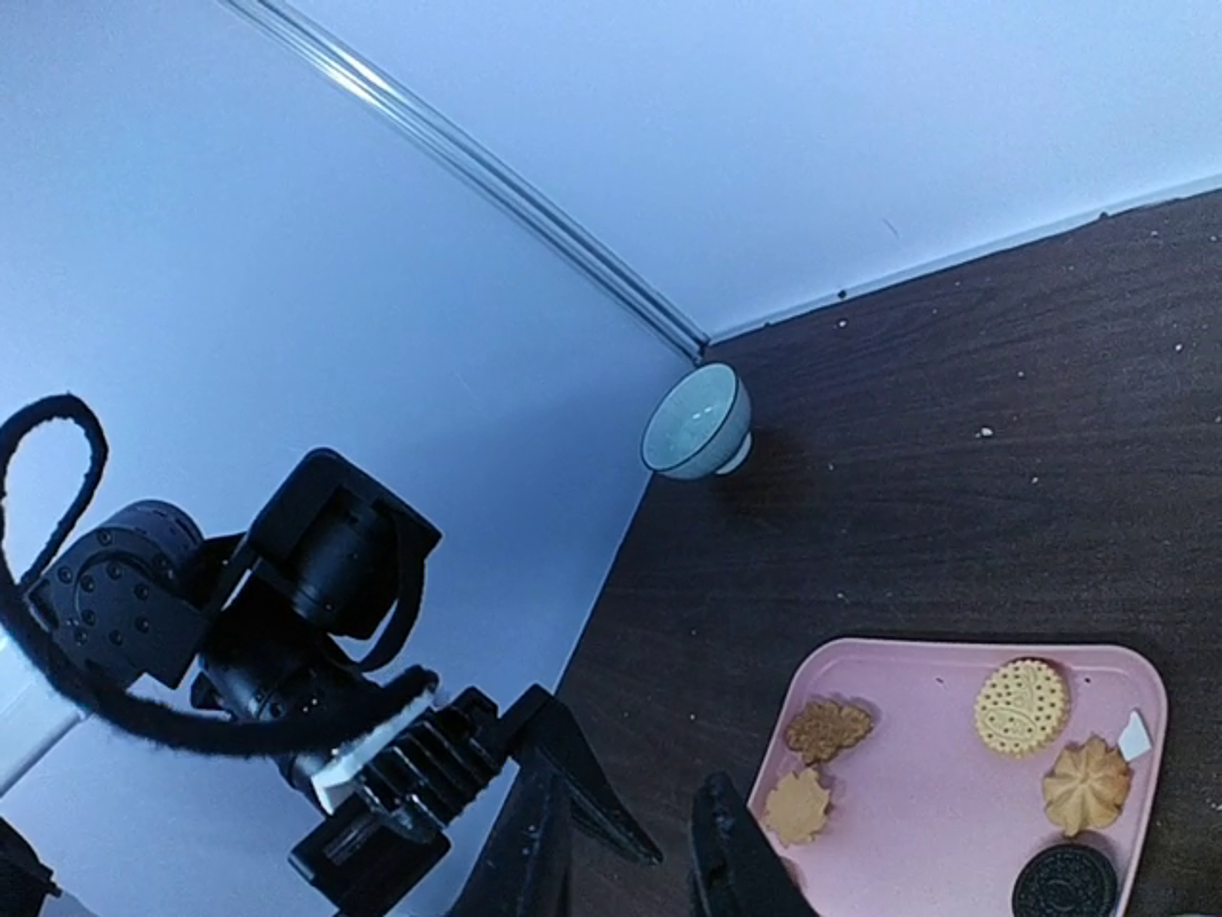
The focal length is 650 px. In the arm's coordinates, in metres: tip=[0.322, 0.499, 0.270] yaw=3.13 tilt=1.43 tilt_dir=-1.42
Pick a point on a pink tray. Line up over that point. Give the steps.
Pink tray: pixel (936, 826)
Going straight down, the gripper lands at: (1055, 892)
Gap right in the image ~ -0.048 m
Gap up in the image ~ 0.057 m
Image right, in the arm's axes = (cos(yaw), sin(yaw)) = (cos(3.13), sin(3.13)) = (-1.000, 0.012)
Image up, in the arm's axes = (-sin(yaw), cos(yaw)) = (-0.012, -1.000)
Move = gap right * image right + gap up * image up = -0.048 * (-1.000, 0.012) + 0.057 * (-0.012, -1.000) = (0.047, -0.058) m
Target = tip + move = (0.322, 0.499) + (0.047, -0.058) = (0.369, 0.441) m
Distance to move = sqrt(0.047**2 + (-0.058)**2) = 0.075 m
Already lined up (within 0.02 m)? 0.075 >= 0.02, so no
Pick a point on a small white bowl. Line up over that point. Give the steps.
Small white bowl: pixel (697, 453)
Going straight down, the gripper lands at: (1055, 892)
Gap right in the image ~ -0.112 m
Gap up in the image ~ 0.376 m
Image right, in the arm's axes = (cos(yaw), sin(yaw)) = (cos(3.13), sin(3.13)) = (-1.000, 0.012)
Image up, in the arm's axes = (-sin(yaw), cos(yaw)) = (-0.012, -1.000)
Move = gap right * image right + gap up * image up = -0.112 * (-1.000, 0.012) + 0.376 * (-0.012, -1.000) = (0.107, -0.377) m
Target = tip + move = (0.322, 0.499) + (0.107, -0.377) = (0.429, 0.122) m
Distance to move = sqrt(0.107**2 + (-0.377)**2) = 0.392 m
Already lined up (within 0.02 m)? 0.392 >= 0.02, so no
